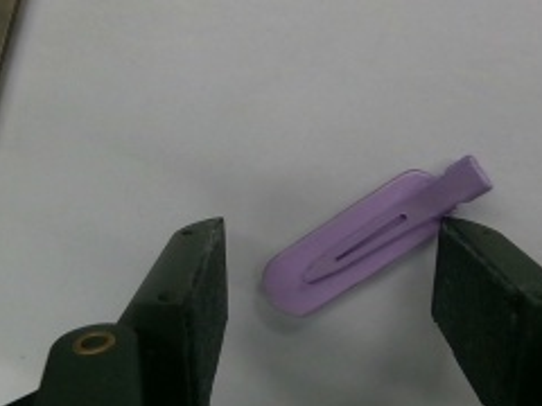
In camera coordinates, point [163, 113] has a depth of 12.0 cm.
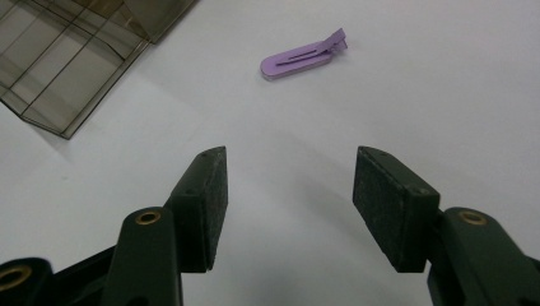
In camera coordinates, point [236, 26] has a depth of 19.2 cm.
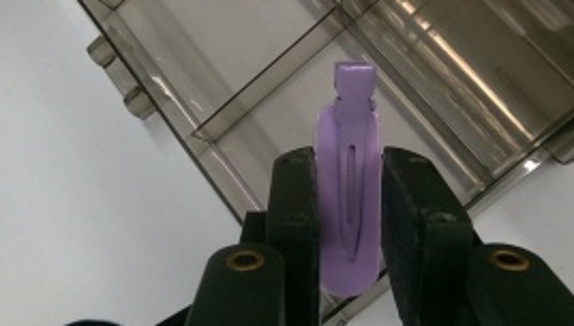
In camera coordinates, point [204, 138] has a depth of 17.2 cm.
